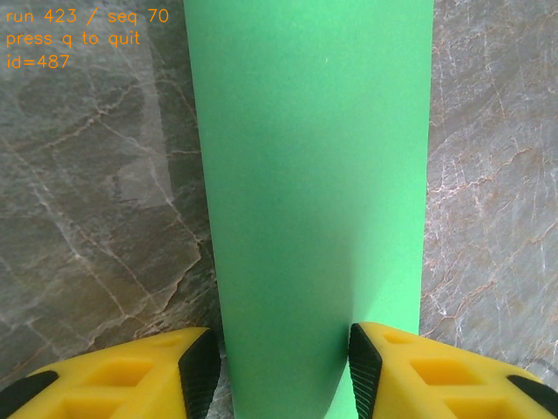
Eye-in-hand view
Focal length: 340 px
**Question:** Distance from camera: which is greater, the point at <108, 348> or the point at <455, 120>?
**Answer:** The point at <455, 120>.

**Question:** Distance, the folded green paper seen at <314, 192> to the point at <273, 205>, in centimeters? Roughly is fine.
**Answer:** 1 centimeter.

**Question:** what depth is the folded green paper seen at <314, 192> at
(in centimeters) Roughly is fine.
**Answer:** 8 centimeters.

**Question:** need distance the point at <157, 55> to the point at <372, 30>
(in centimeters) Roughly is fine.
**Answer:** 5 centimeters.

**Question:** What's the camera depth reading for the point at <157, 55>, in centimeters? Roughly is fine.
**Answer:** 7 centimeters.

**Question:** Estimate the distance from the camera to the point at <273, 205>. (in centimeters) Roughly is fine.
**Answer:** 7 centimeters.

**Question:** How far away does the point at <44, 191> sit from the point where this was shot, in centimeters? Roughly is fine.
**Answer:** 7 centimeters.

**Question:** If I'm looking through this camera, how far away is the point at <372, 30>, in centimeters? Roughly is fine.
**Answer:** 8 centimeters.

